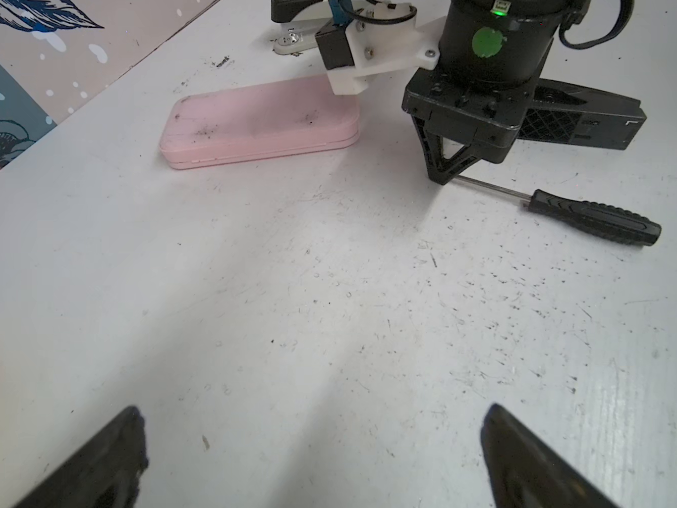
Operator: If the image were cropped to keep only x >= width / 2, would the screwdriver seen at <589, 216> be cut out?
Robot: no
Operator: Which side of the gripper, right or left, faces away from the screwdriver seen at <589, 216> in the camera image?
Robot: left
